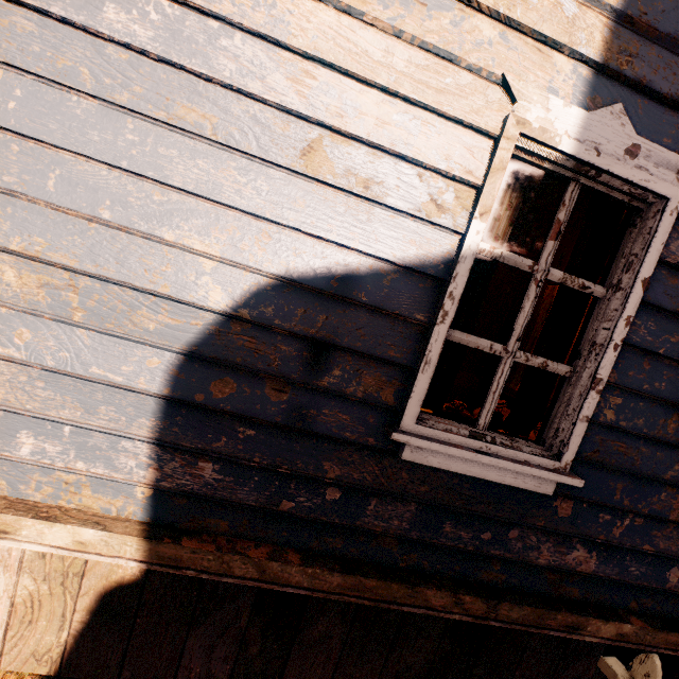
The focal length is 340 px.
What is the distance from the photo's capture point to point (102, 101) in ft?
4.17

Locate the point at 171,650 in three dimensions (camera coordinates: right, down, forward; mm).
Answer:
(-898, 1662, 1812)

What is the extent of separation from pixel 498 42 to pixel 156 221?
1.58 m

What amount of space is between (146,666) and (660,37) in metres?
3.93

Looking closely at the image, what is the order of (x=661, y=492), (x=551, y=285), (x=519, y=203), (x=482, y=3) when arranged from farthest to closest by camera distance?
(x=551, y=285), (x=661, y=492), (x=519, y=203), (x=482, y=3)

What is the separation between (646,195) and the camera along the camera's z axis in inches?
62.7

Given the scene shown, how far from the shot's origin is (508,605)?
1.77m

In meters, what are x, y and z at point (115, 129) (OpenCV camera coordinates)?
(-0.86, -0.80, 1.29)

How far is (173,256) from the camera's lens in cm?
140

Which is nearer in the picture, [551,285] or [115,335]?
[115,335]

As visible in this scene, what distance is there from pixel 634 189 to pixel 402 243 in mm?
1133

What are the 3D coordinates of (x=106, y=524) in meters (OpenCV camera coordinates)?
(-1.01, 0.80, 1.48)

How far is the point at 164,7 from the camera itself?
1.25m

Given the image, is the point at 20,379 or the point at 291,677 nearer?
the point at 20,379

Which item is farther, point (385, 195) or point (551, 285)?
point (551, 285)

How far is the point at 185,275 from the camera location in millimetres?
1408

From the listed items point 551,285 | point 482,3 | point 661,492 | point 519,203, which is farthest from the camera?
point 551,285

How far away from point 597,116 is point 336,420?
177 centimetres

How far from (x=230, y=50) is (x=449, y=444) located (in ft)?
6.17

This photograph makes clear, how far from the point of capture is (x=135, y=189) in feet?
4.39

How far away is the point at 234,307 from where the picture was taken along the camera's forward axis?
145 cm

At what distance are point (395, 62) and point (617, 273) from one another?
1436 mm

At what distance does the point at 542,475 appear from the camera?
166 centimetres
